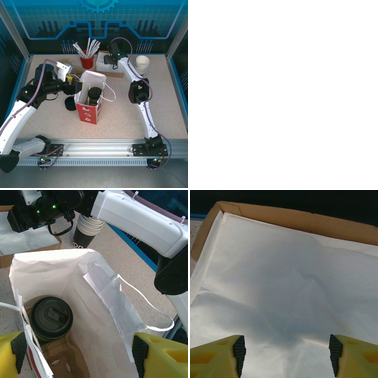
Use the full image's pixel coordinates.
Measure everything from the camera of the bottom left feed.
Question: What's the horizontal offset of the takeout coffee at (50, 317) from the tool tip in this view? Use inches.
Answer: left: 2.1 in

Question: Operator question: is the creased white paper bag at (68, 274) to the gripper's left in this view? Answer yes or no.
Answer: yes

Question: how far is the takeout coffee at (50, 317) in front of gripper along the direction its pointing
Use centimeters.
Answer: roughly 16.6 cm

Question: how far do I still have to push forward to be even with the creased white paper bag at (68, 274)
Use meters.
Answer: roughly 0.199 m

